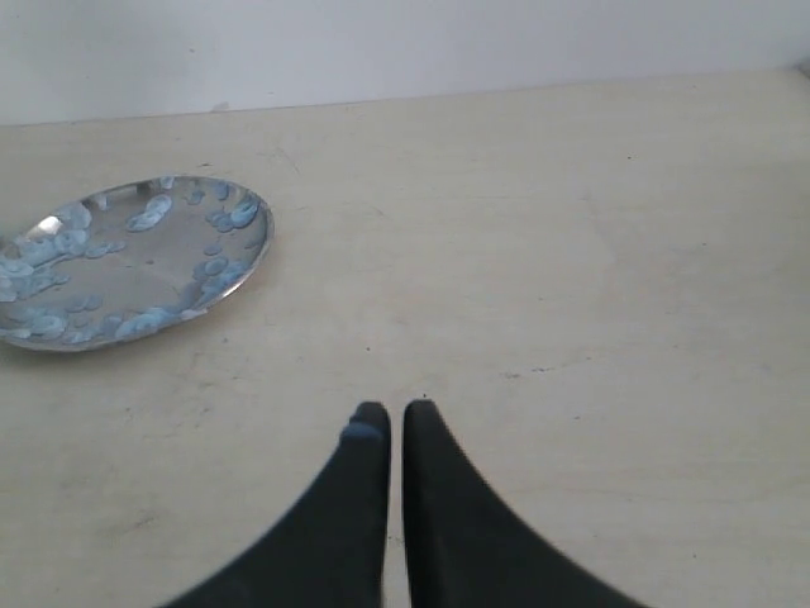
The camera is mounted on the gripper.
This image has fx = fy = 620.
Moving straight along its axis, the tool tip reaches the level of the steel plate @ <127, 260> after 35 centimeters.
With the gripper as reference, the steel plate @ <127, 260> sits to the left.
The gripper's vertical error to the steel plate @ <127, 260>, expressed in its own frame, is 8 centimeters down.
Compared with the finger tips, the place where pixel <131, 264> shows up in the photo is higher.
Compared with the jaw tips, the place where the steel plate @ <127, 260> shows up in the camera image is higher.
